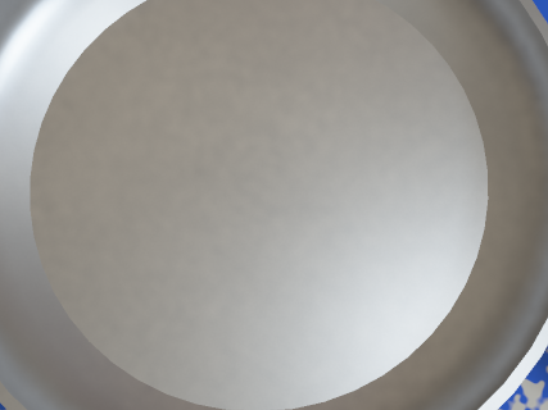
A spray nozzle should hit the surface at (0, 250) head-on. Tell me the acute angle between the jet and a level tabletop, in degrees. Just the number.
59
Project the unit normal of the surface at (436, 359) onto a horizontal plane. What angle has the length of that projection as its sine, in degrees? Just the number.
24
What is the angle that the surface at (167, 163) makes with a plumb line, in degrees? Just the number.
90
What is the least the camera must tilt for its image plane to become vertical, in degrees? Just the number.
76
